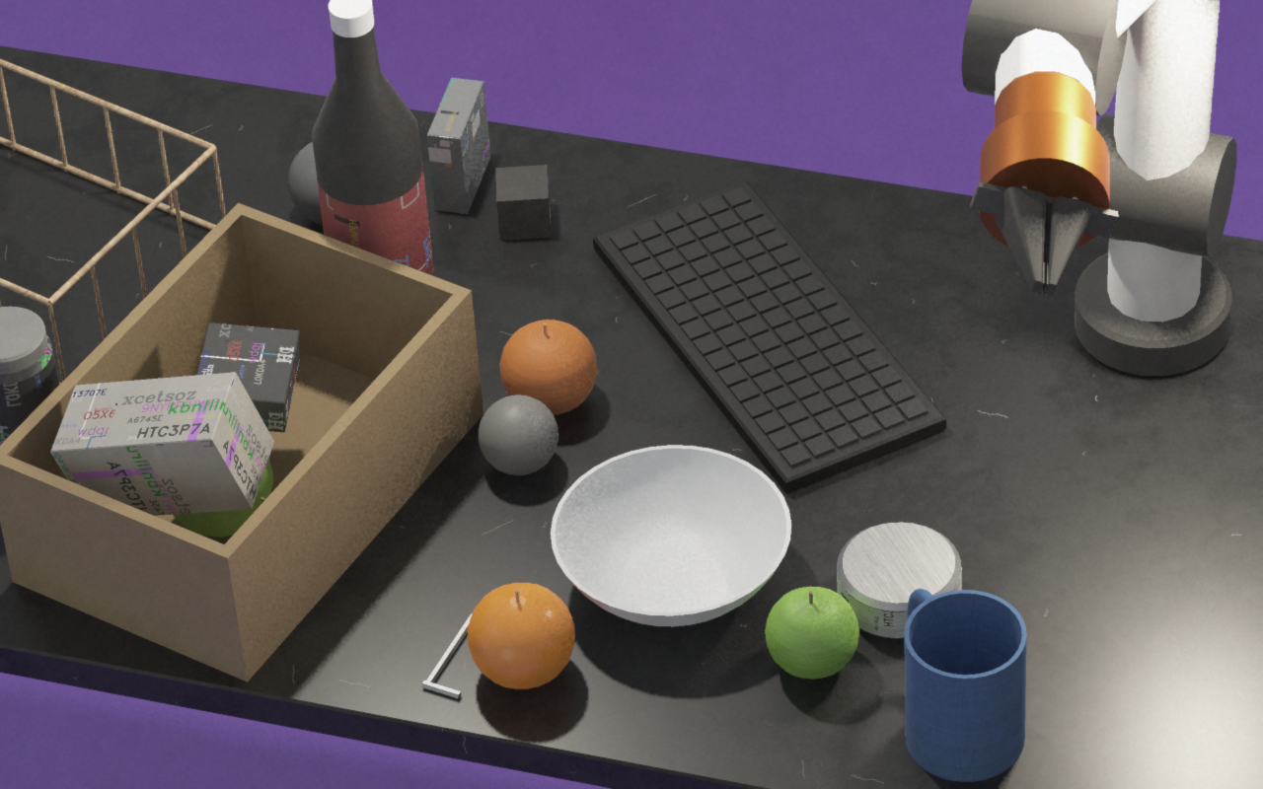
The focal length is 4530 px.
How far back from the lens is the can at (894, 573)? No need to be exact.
about 3.1 m

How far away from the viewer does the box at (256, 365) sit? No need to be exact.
about 3.2 m

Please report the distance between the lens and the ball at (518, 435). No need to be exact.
about 3.2 m

